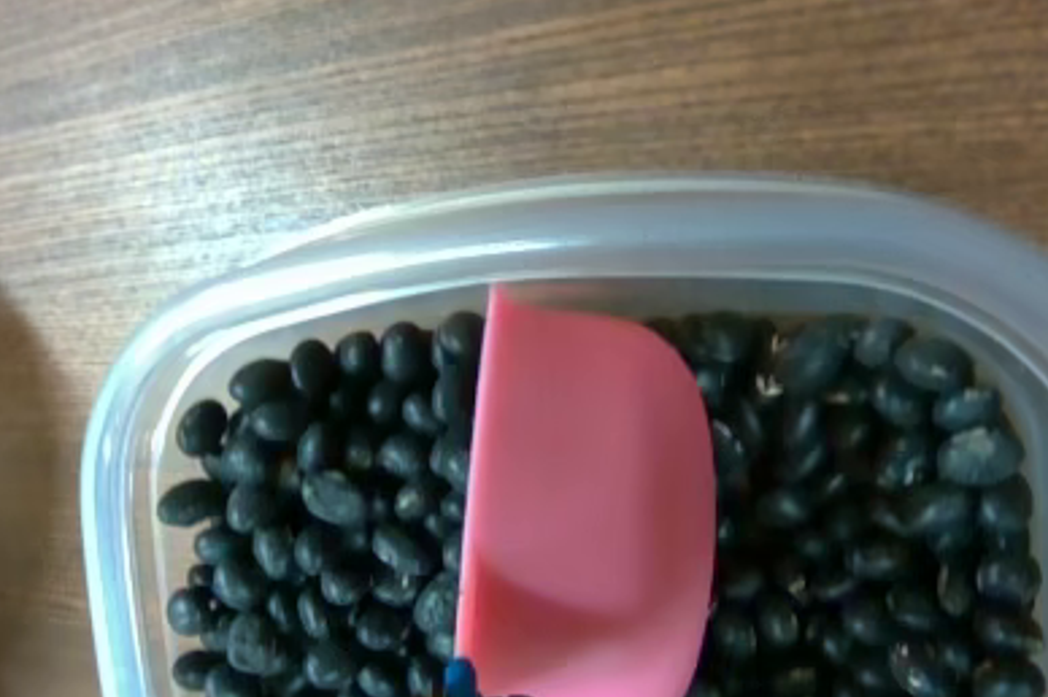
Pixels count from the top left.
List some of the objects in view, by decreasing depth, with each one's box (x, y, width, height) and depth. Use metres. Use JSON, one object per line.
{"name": "black bean", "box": [157, 478, 70, 49], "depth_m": 0.154}
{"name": "black bean", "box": [176, 400, 51, 57], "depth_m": 0.151}
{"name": "black bean", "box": [303, 473, 64, 54], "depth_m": 0.150}
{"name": "black bean", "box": [975, 554, 68, 54], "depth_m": 0.124}
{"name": "black bean", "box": [894, 335, 78, 57], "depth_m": 0.124}
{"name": "black bean", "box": [937, 427, 87, 59], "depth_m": 0.123}

